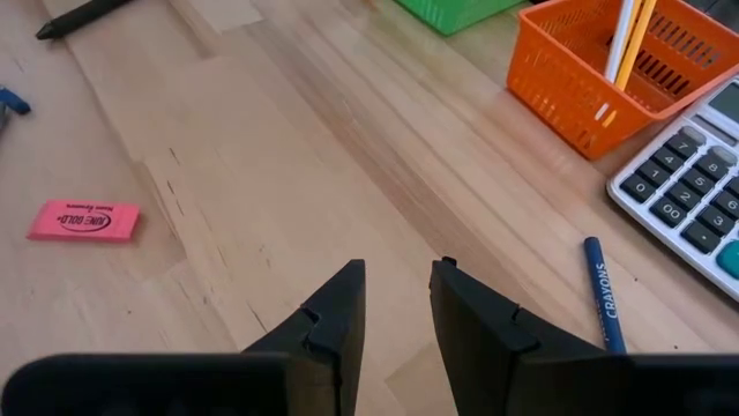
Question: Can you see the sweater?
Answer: No.

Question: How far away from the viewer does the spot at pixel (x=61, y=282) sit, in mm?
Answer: About 176 mm.

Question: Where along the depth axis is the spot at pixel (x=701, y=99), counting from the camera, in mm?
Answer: About 270 mm.

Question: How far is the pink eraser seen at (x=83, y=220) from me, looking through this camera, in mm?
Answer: About 187 mm.

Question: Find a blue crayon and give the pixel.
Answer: (x=602, y=303)

